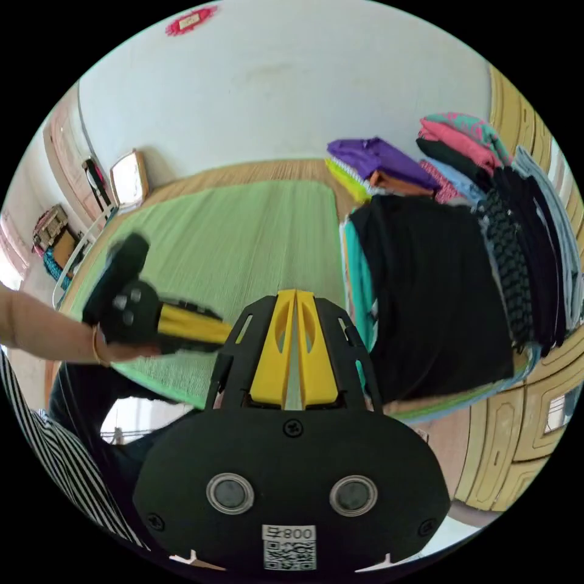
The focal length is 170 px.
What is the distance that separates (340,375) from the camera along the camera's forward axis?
6.6cm

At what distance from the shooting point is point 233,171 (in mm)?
771

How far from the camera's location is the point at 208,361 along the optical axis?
269 mm

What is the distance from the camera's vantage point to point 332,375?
0.222 ft

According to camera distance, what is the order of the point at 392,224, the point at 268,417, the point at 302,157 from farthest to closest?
the point at 302,157
the point at 392,224
the point at 268,417

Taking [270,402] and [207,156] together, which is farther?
[207,156]

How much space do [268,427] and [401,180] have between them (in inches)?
25.63

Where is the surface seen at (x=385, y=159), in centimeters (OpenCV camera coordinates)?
(30.9, -44.5, 39.8)

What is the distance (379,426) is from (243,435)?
4.5 cm

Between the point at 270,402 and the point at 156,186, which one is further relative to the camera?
the point at 156,186

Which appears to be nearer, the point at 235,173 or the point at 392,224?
the point at 392,224

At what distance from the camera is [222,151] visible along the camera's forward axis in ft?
2.372

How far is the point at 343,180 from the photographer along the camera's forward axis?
54.4 cm

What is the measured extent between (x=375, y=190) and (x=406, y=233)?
29.9 centimetres

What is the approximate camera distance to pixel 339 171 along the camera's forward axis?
55.9 cm

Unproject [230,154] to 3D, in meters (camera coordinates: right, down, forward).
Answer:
(-0.350, -0.817, 0.750)

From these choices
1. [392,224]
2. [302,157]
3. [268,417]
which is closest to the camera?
[268,417]

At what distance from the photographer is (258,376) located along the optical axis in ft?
0.217

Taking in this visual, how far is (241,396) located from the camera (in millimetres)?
57

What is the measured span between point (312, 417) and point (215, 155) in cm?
120.9

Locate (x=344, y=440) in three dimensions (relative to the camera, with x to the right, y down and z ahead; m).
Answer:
(0.017, 0.045, 0.040)
